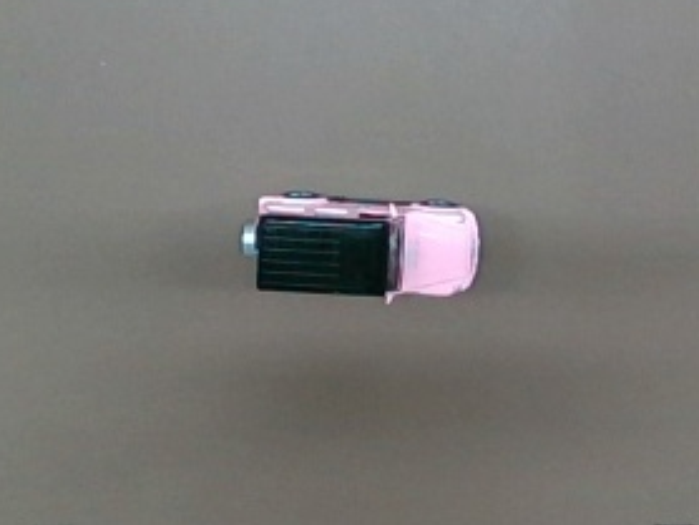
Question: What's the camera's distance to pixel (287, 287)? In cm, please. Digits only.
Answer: 53.6

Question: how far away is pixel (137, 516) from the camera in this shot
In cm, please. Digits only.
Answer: 62.7

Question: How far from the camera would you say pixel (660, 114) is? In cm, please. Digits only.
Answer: 55.2

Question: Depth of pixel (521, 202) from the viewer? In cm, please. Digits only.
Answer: 56.9

